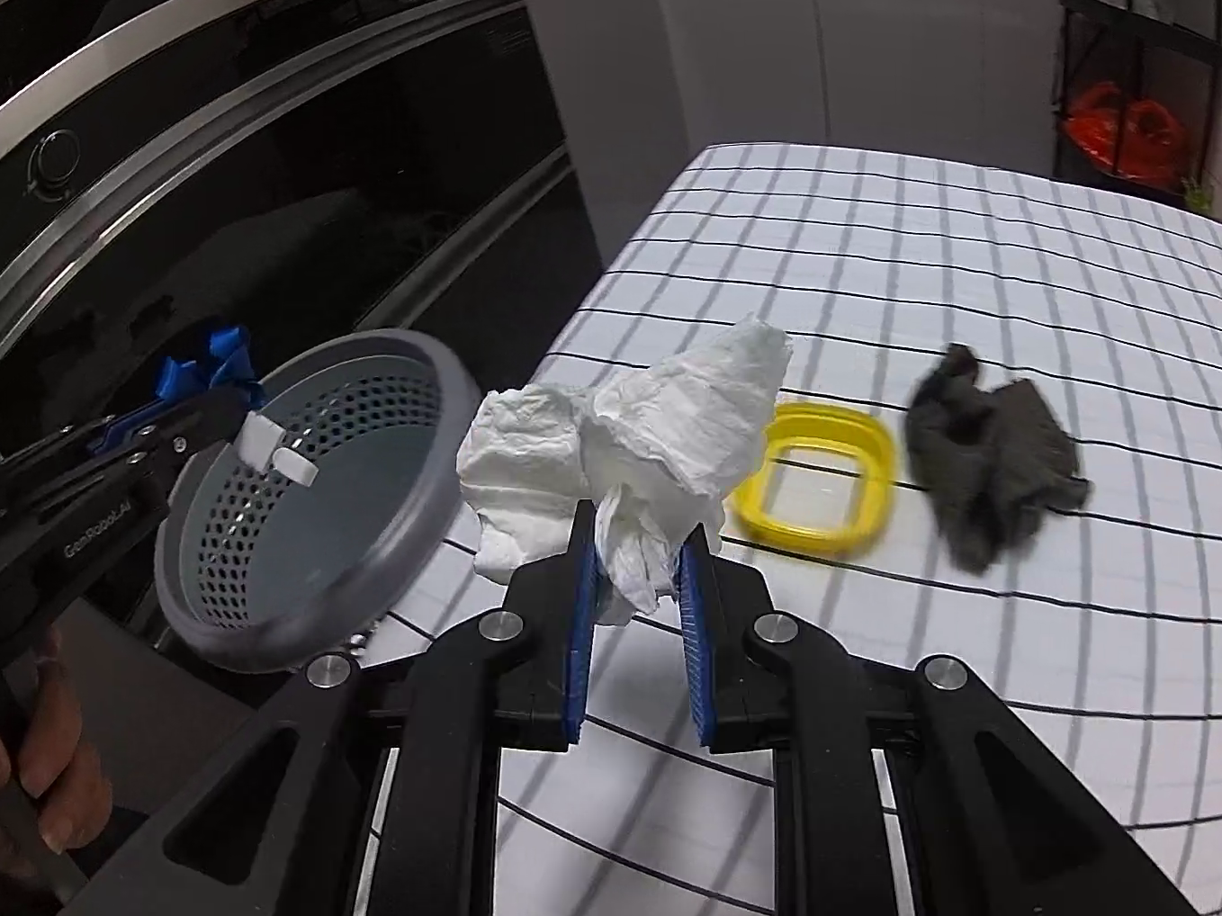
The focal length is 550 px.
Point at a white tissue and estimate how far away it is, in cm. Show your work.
Position in the image: (609, 448)
Opposite edges: (611, 383), (671, 587)
Size in pixels = √((671 - 611)² + (587 - 383)²) = 213 px
True size ≈ 5.0 cm
Distance from the camera = focal length × true size / size in pixels = 550 × 5.0 / 213 = 12.9 cm
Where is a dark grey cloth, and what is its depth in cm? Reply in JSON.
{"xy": [993, 461], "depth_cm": 18.8}
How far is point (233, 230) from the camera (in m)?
0.399
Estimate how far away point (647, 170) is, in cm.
111.5
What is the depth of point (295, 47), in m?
0.397
